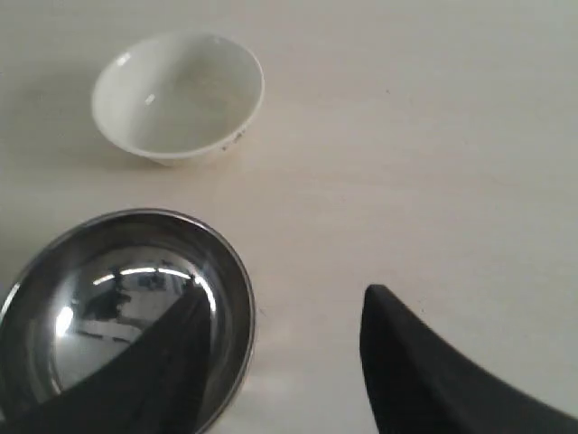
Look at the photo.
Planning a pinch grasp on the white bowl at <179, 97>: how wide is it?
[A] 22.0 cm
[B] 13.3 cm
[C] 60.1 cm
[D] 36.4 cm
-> [B] 13.3 cm
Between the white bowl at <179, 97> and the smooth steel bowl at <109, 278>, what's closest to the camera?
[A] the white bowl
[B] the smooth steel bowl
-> [B] the smooth steel bowl
